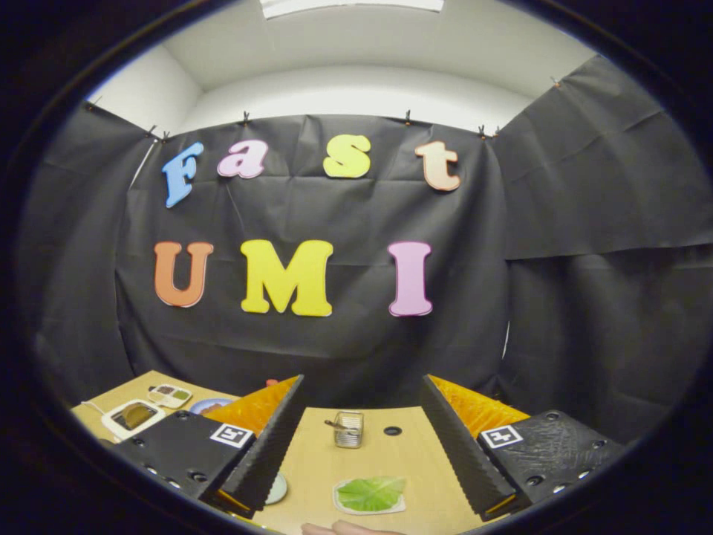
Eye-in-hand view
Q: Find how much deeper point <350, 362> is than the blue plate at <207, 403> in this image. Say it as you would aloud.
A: Twenty-nine centimetres
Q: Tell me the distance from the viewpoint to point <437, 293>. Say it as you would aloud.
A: Eighty-nine centimetres
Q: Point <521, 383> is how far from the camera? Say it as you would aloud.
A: Sixty-three centimetres
